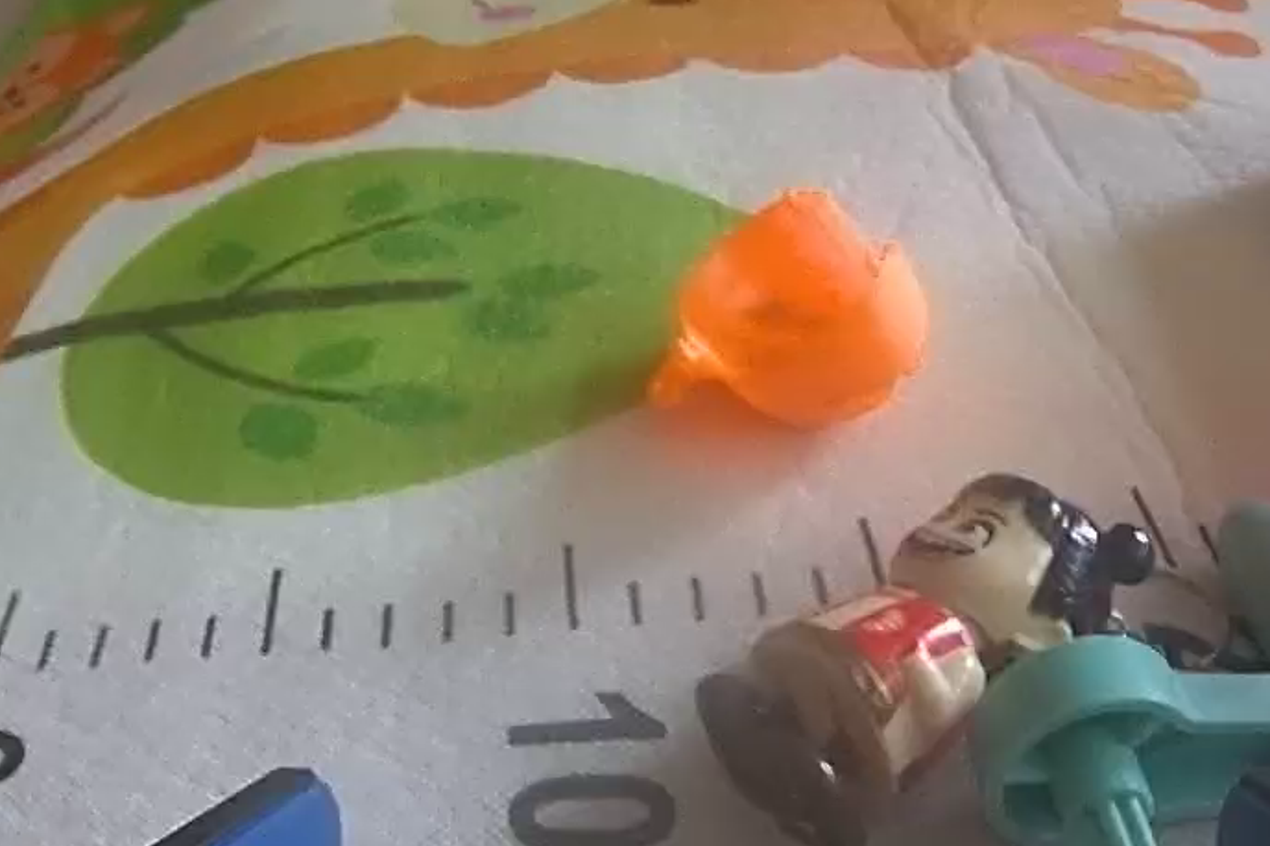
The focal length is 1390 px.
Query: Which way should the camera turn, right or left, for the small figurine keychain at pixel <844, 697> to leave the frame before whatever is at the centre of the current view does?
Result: left
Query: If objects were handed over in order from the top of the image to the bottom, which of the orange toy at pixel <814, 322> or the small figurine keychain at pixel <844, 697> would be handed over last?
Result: the small figurine keychain
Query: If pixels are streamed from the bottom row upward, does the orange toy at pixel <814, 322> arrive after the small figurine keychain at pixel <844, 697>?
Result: yes
